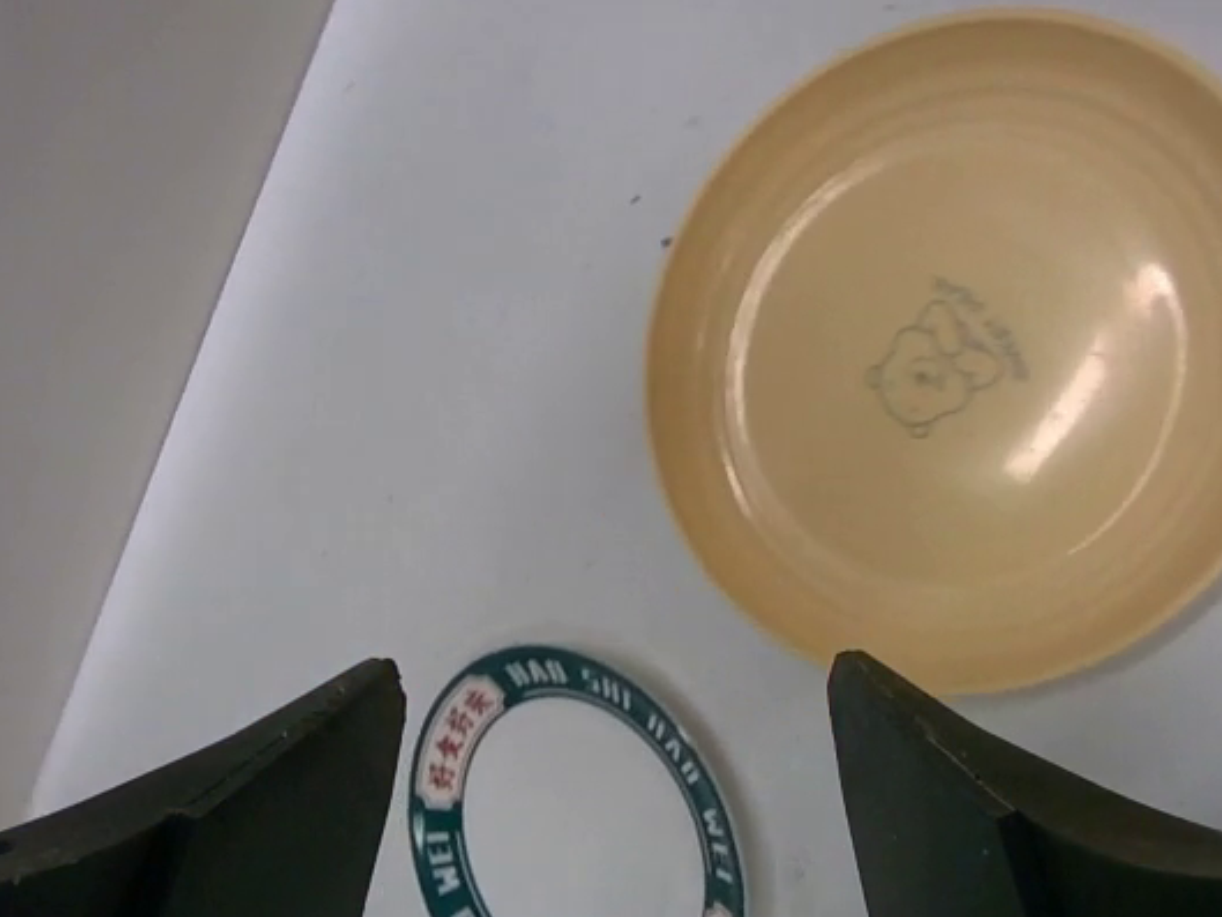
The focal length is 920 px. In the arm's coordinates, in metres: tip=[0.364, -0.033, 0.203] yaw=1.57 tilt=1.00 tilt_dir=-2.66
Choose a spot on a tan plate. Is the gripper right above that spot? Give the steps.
Tan plate: pixel (989, 347)
Spot straight below the gripper: (946, 601)
Offset right in the picture ≈ 0.016 m
Offset up in the picture ≈ 0.075 m
Picture right, in the arm's axes = (cos(yaw), sin(yaw)) = (cos(1.57), sin(1.57)) = (0.001, 1.000)
Picture up, in the arm's axes = (-sin(yaw), cos(yaw)) = (-1.000, 0.001)
Move = offset right × picture right + offset up × picture up = 0.016 × (0.001, 1.000) + 0.075 × (-1.000, 0.001) = (-0.075, 0.016) m
Goal = tip + move = (0.364, -0.033) + (-0.075, 0.016) = (0.289, -0.017) m
Distance to move = √((-0.075)² + 0.016²) = 0.077 m
Lined up (within 0.02 m)? 0.077 ≥ 0.02, so no
